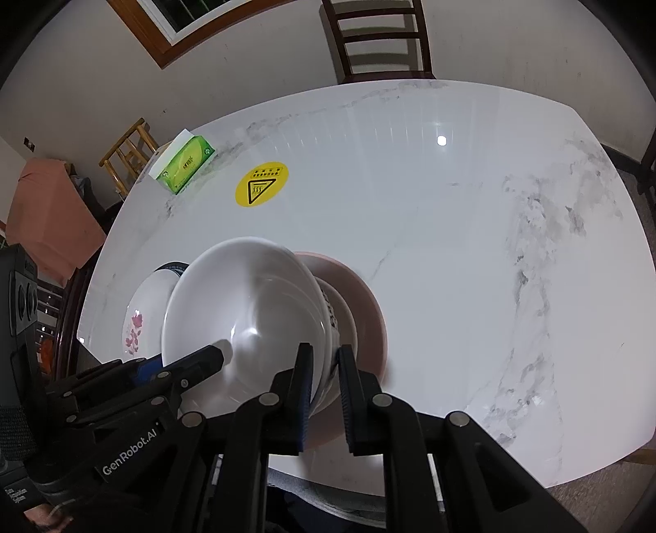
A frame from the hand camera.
Which is farther away in this picture, pixel [289, 170] or pixel [312, 322]? Answer in a sentence.
Answer: Pixel [289, 170] is deeper.
Say the depth of pixel [350, 126]. Answer in millimetres. Answer in a sentence.
Answer: That's 370 millimeters.
What is the direct line distance between pixel [289, 170] and pixel [443, 379], in millimetres? Tell me briefly.
Answer: About 354 millimeters.
What depth would a depth sensor at the camera report for pixel [190, 317], in millimetres? Answer in a sentence.
Answer: I'd say 154 millimeters.
What's the camera depth reading for pixel [331, 108], in millimetres? Tell me briefly.
Answer: 414 millimeters or so.
what is distance of pixel [443, 379] to the camera
Answer in millimetres. Tell me briefly.
Answer: About 203 millimeters from the camera.
